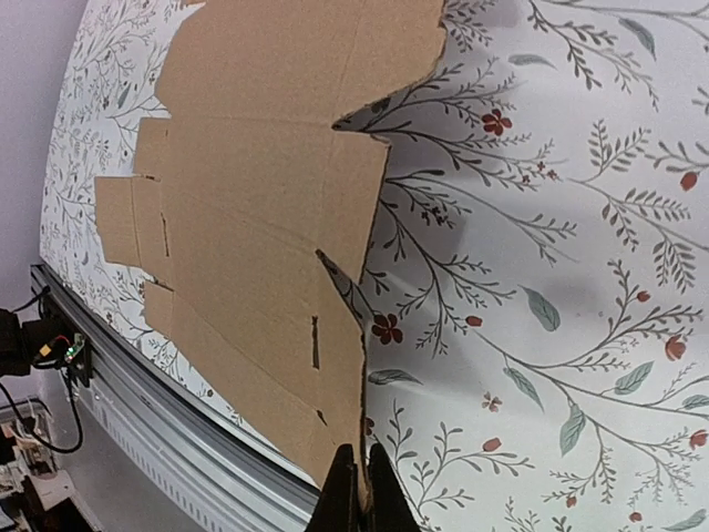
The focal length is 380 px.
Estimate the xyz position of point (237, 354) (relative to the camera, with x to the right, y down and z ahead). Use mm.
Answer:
(-71, 54, 215)

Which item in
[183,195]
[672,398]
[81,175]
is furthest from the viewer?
[81,175]

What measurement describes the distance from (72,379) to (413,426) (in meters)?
0.532

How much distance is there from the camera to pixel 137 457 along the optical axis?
1.172 ft

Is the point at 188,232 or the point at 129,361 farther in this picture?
the point at 129,361

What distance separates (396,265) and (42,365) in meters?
0.511

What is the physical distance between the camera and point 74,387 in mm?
443

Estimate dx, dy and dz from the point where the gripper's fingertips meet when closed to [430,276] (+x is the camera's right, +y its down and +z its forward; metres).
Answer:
(0.037, -0.046, 0.098)

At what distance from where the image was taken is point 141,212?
0.936 feet

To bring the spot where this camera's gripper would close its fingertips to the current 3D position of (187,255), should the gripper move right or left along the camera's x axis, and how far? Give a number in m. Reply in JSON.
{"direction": "left", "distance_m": 0.116}

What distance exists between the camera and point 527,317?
0.555ft

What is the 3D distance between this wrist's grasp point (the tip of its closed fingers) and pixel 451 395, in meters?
0.108

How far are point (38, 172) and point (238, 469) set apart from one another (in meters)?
0.590

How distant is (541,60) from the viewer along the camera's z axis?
0.156m

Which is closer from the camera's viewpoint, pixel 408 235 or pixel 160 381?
pixel 408 235

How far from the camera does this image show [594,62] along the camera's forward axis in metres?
0.143

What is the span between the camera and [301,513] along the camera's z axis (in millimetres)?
67

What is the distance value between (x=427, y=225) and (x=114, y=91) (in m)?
0.392

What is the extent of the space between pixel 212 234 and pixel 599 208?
206 mm

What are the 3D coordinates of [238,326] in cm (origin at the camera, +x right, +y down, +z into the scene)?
(-6.7, 3.6, 20.7)

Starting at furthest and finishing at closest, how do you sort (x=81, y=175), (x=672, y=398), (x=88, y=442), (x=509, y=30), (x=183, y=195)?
(x=88, y=442) → (x=81, y=175) → (x=183, y=195) → (x=509, y=30) → (x=672, y=398)

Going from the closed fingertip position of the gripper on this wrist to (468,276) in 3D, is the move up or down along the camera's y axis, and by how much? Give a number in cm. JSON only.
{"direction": "up", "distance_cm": 4.6}

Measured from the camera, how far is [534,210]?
0.541 feet

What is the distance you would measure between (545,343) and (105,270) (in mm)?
415

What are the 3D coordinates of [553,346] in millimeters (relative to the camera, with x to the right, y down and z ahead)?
(96, 40, 164)

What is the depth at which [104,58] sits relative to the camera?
0.363 meters

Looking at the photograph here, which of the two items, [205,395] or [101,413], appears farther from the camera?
[101,413]
